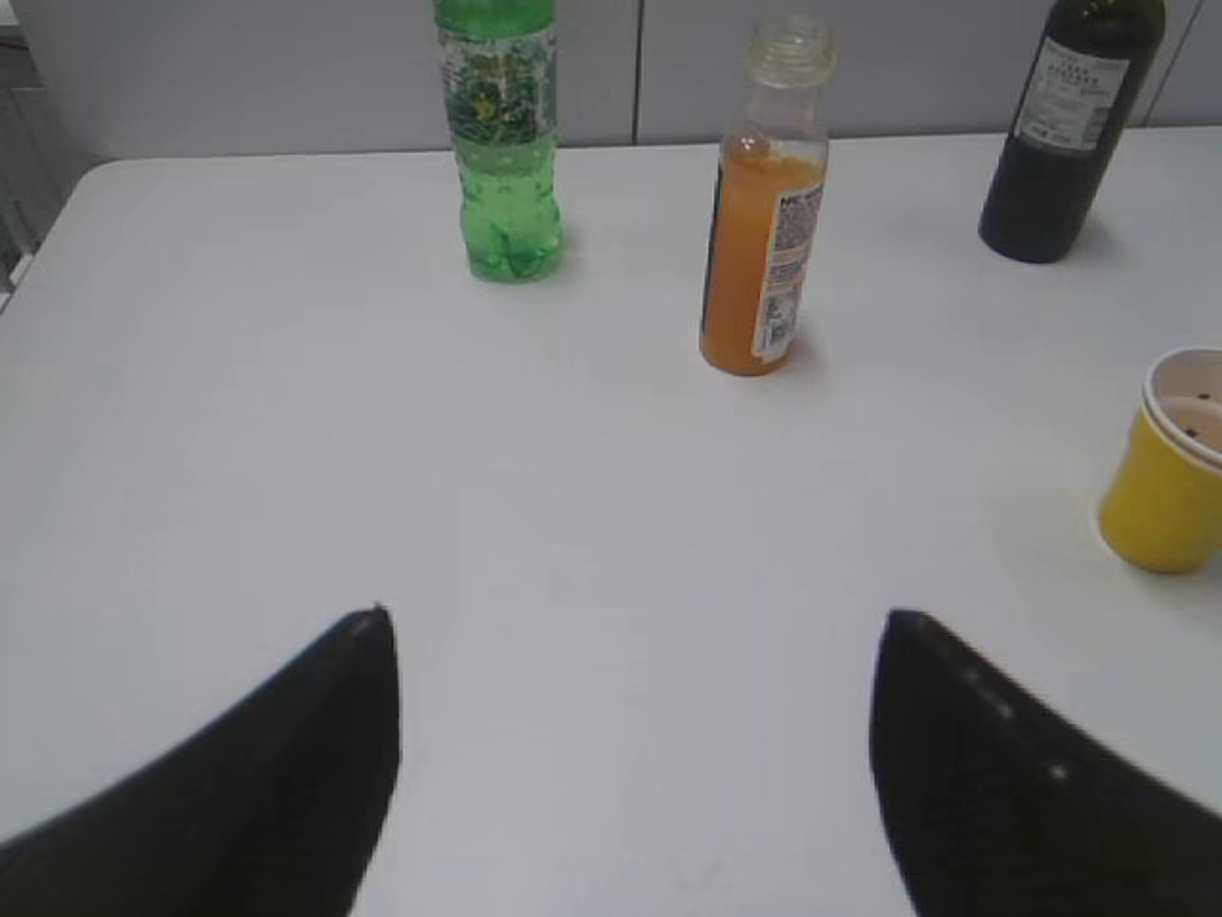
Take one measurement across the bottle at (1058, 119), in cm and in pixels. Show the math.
Real size ≈ 5.8 cm
Opposite edges: (1018, 105), (1117, 140)
Apparent size = √((1117 - 1018)² + (140 - 105)²) = 105 px
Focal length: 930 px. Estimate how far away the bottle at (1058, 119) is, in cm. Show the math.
Depth = focal length · real size / apparent size = 930 · 5.8 / 105 = 51.4 cm
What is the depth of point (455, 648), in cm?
39.4
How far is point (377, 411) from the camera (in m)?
0.486
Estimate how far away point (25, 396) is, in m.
0.481
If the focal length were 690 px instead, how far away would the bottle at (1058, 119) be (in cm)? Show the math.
Depth = focal length · real size / apparent size = 690 · 5.8 / 105 = 38.1 cm
